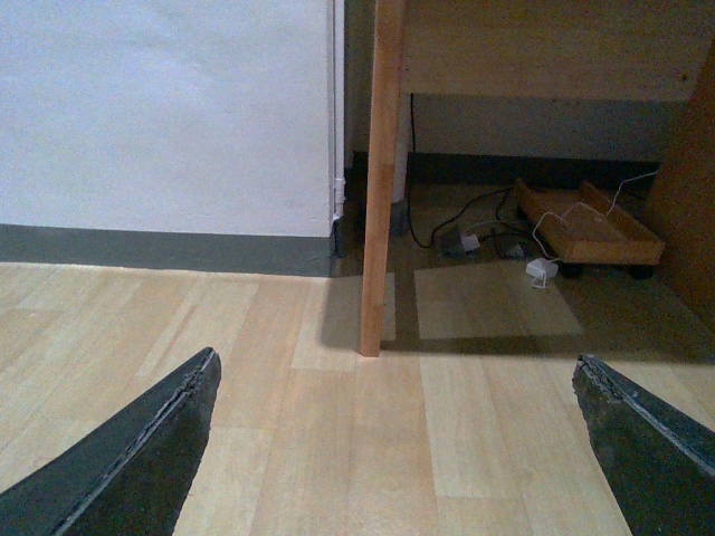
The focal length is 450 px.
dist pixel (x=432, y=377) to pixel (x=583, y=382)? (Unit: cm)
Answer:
About 75 cm
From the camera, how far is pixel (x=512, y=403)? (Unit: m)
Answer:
About 0.77 m
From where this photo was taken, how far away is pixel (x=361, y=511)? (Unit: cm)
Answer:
About 60 cm
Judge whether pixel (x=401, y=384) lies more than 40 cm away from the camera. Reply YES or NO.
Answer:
YES
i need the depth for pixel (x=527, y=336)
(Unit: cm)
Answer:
About 93 cm
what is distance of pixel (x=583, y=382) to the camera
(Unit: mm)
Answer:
About 95 mm
